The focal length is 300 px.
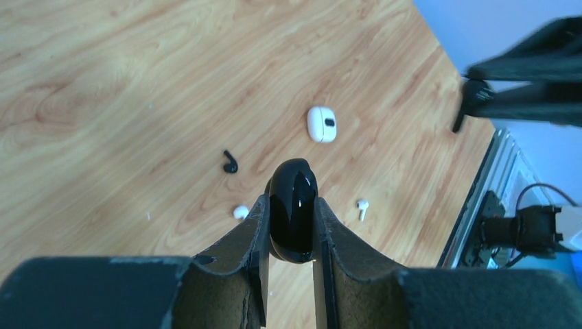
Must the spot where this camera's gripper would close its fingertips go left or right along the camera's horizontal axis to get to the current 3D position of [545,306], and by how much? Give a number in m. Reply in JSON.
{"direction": "right", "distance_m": 0.029}

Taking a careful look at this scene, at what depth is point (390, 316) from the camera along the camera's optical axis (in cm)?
4.3

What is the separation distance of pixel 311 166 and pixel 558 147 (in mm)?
694

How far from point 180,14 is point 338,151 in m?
0.291

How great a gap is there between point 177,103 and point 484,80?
31.7 centimetres

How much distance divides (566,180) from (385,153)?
24.03 inches

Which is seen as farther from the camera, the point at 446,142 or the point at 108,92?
the point at 446,142

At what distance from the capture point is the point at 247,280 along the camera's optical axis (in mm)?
67

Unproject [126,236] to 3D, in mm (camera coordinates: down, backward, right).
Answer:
(72, -307, -177)

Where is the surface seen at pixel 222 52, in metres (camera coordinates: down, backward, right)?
(-0.155, -0.398, -0.099)

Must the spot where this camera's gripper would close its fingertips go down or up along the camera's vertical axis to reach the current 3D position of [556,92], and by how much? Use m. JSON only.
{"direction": "up", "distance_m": 0.057}

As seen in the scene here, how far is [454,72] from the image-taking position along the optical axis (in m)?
0.688

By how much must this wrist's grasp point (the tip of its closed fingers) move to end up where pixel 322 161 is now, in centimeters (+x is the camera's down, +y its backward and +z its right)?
(-2.6, -30.1, 4.2)

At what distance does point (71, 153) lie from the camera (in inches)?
11.61

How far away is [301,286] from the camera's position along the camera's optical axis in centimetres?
39.6

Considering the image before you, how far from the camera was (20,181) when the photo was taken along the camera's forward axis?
27.2 cm

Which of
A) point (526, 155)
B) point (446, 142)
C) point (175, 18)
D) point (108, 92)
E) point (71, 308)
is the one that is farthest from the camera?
point (526, 155)

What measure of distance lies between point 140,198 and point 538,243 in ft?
2.050

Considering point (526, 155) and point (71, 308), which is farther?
point (526, 155)

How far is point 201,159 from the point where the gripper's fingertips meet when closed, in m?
0.240

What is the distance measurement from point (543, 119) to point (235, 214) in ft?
0.992

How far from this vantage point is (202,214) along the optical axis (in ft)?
1.143

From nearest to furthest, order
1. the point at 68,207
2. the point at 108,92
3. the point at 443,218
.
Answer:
the point at 68,207, the point at 108,92, the point at 443,218

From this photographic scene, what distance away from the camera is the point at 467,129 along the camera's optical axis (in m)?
0.674

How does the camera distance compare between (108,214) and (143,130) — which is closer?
(108,214)

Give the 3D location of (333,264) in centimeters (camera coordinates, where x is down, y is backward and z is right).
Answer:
(2.6, -8.1, 1.0)

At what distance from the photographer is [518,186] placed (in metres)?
0.744
